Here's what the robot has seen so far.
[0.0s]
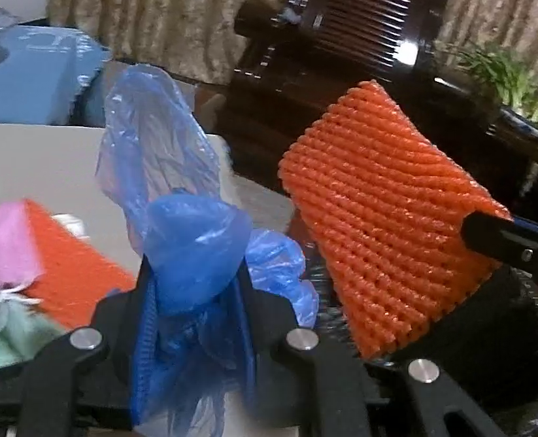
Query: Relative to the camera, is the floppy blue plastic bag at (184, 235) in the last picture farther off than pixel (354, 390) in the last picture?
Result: yes
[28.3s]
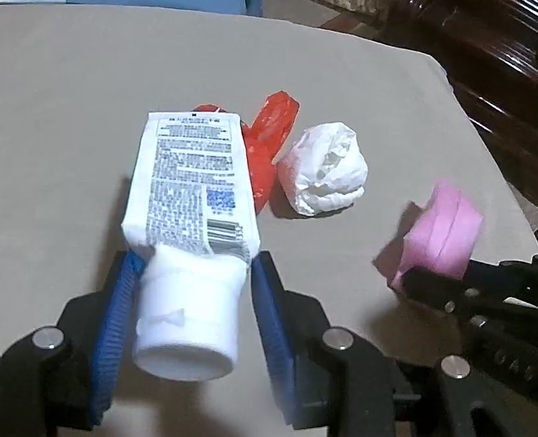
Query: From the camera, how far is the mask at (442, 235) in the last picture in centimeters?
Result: 21.0 centimetres
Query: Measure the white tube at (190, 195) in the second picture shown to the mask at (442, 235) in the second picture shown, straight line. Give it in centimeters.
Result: 14.5 centimetres
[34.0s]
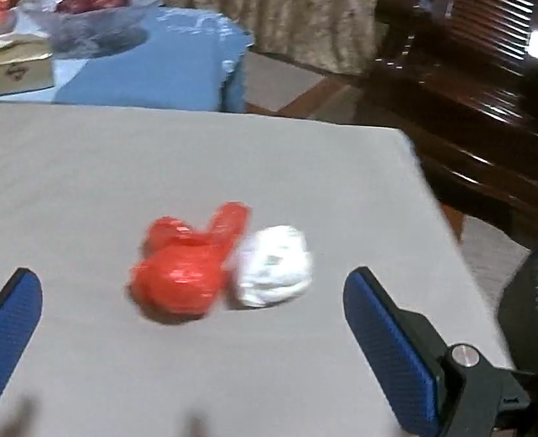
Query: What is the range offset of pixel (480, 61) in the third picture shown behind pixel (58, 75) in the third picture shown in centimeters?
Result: 97.1 centimetres
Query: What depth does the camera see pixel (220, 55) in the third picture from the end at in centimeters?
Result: 212.3 centimetres
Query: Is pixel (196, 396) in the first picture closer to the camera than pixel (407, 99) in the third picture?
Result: yes
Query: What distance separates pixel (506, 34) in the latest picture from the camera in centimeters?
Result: 139.3 centimetres
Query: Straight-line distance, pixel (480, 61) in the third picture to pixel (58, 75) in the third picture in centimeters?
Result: 164.9 centimetres
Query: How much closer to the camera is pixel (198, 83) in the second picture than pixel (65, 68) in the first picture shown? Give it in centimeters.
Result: 38.5 centimetres
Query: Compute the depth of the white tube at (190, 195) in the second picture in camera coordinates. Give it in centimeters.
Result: 13.6 centimetres
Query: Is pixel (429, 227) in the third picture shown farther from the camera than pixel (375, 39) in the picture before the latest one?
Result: no
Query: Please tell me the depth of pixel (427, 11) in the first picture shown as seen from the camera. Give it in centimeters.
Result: 157.7 centimetres
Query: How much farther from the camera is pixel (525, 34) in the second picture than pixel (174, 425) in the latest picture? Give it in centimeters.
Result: 111.5 centimetres
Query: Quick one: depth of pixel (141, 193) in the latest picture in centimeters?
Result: 35.4 centimetres
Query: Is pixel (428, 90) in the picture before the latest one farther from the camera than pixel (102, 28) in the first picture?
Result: no
